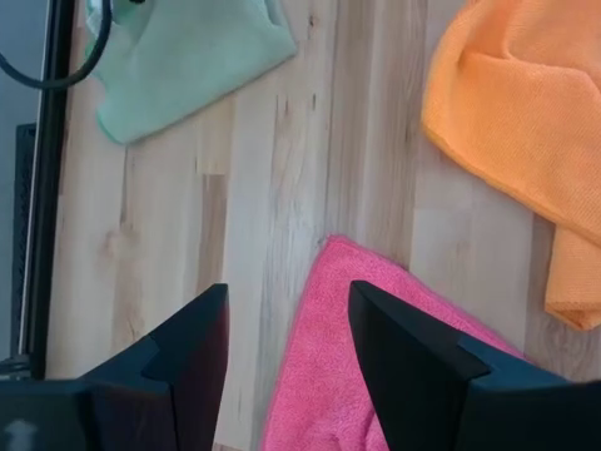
Prompt: Would the cloth located at column 190, row 48 get closer to the centre if the camera's view shifted left?
Response: yes

Prompt: If an object at the centre and the cloth located at column 190, row 48 were listed from right to left, would the cloth located at column 190, row 48 be listed after or before the centre object?
Response: after

